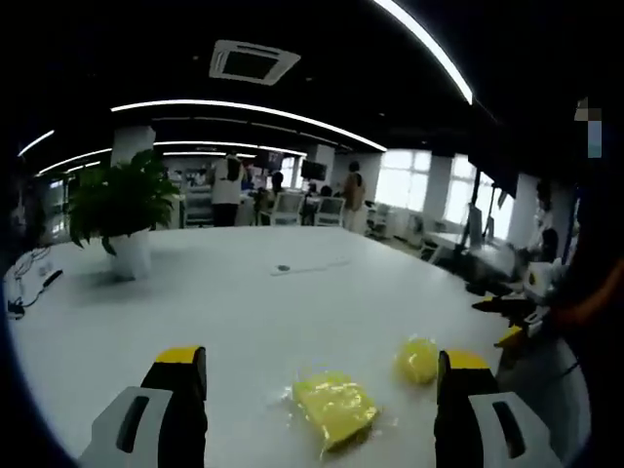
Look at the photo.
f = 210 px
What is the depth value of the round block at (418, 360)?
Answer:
25.7 cm, roughly.
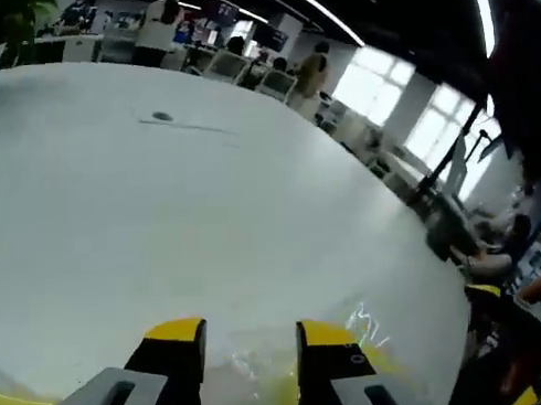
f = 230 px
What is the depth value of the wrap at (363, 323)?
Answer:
20.5 cm, roughly.
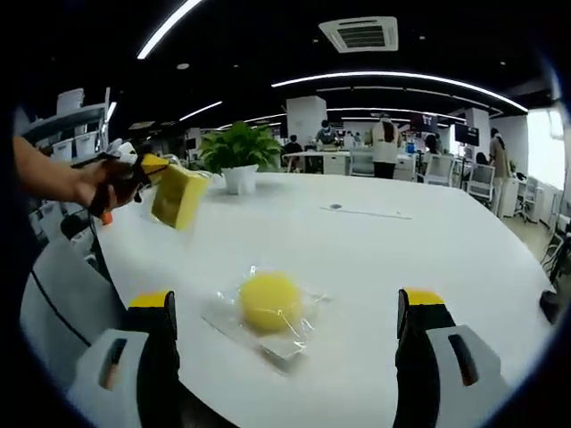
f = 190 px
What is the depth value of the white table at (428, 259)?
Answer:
28.9 cm, roughly.
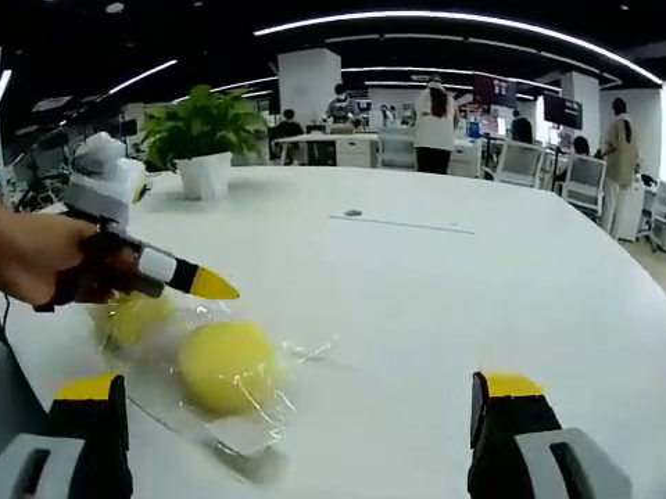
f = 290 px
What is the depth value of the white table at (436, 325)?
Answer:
28.8 cm, roughly.
